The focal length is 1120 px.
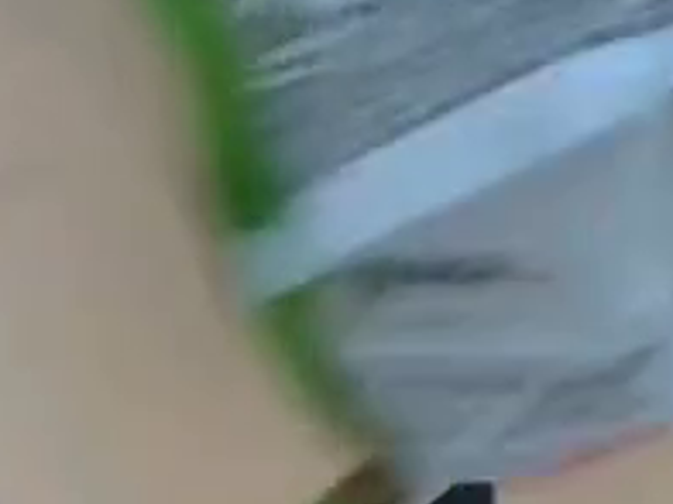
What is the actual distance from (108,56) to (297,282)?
0.123ft

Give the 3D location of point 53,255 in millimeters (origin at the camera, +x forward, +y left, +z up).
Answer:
(159, 37, -1)

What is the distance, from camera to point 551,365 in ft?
0.46

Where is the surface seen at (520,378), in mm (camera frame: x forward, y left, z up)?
(141, -24, -16)

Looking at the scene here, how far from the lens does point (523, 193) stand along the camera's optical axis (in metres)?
0.13

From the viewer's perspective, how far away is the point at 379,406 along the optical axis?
14.7cm

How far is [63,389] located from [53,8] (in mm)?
51

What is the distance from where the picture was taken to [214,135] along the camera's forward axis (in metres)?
0.15

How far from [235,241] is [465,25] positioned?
0.144 feet

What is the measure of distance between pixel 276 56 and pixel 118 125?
0.087 ft

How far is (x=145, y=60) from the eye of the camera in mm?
150

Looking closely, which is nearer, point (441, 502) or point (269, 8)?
point (441, 502)

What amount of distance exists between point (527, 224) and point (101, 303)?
61 mm

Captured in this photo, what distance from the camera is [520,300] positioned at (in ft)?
0.45

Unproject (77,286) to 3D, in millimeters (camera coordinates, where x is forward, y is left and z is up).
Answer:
(159, 34, -5)

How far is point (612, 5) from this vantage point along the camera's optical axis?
0.12m

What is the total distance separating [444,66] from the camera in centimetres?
13.1

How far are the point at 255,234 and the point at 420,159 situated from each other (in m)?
0.03

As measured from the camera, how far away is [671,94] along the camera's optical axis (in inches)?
4.88
